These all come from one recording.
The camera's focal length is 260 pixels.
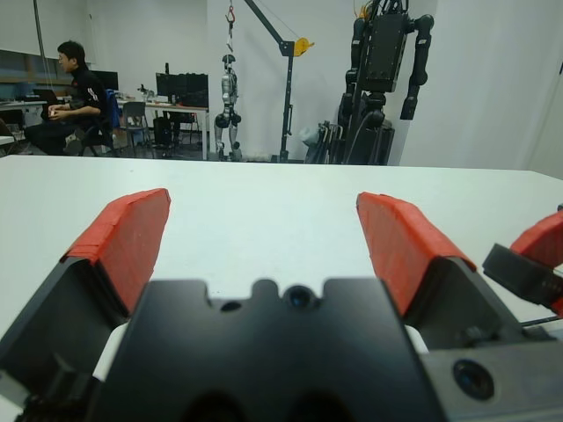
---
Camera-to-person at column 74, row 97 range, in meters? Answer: 2.16
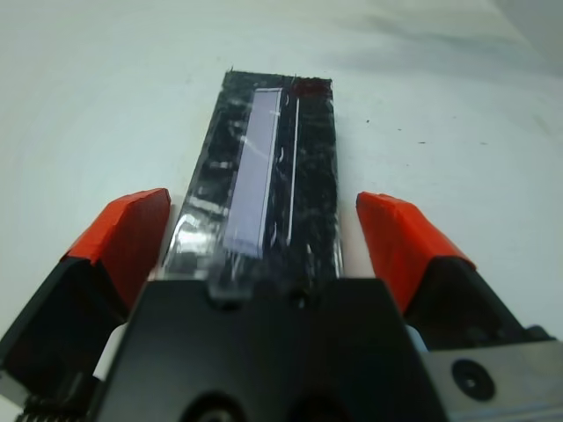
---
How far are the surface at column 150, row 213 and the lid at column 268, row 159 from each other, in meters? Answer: 0.05
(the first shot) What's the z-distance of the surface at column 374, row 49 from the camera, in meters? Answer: 1.48
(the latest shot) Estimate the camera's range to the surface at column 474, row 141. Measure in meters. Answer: 0.17
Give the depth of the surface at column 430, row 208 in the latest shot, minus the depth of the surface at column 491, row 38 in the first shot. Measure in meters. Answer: -1.61
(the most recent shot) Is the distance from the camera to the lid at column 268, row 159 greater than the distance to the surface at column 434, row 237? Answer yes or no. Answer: Yes.
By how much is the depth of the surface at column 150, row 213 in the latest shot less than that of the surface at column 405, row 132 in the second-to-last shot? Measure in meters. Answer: 1.87
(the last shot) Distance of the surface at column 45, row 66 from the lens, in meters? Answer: 0.19
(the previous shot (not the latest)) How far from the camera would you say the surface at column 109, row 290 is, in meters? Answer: 0.08
